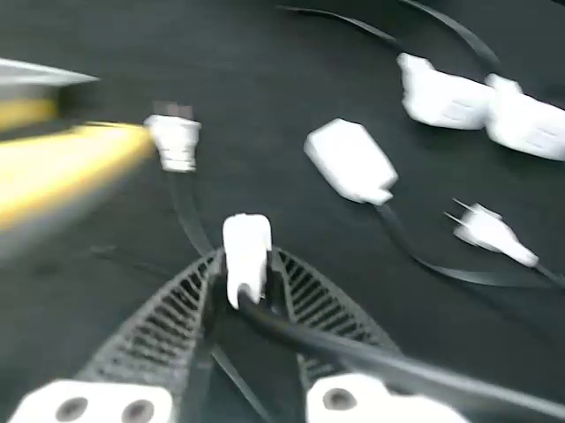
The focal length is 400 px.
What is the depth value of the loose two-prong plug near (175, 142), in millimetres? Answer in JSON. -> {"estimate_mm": 284}
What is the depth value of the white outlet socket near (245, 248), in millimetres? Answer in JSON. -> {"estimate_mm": 129}
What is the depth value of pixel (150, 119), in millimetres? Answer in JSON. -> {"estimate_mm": 298}
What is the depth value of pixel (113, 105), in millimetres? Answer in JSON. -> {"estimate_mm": 303}
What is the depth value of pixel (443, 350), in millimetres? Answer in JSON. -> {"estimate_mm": 233}
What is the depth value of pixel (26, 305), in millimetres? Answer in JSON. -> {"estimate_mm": 242}
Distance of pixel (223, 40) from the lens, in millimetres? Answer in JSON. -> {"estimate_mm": 331}
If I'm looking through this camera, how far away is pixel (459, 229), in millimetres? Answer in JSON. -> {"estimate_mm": 264}
